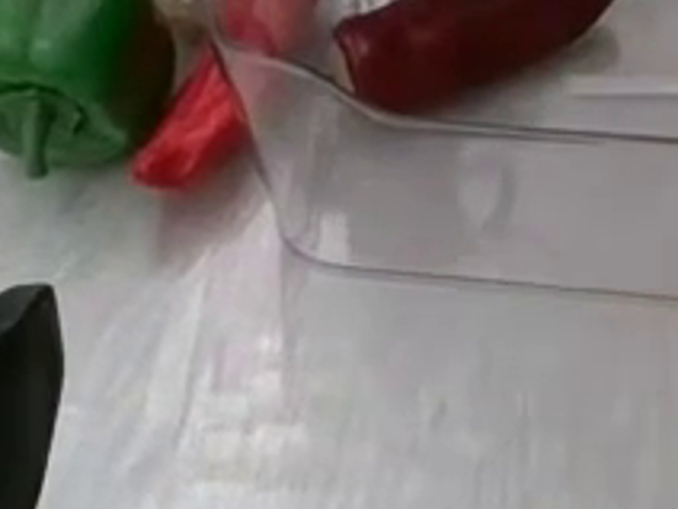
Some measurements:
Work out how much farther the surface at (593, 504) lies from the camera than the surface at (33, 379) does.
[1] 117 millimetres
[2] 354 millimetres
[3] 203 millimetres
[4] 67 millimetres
3

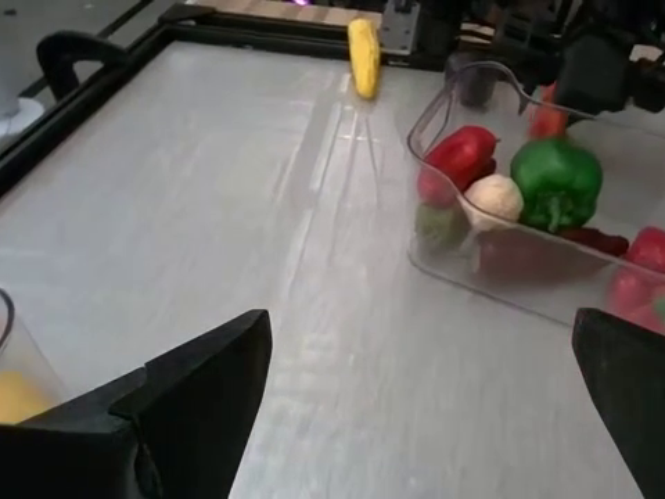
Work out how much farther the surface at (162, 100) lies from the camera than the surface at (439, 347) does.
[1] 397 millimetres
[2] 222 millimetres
2

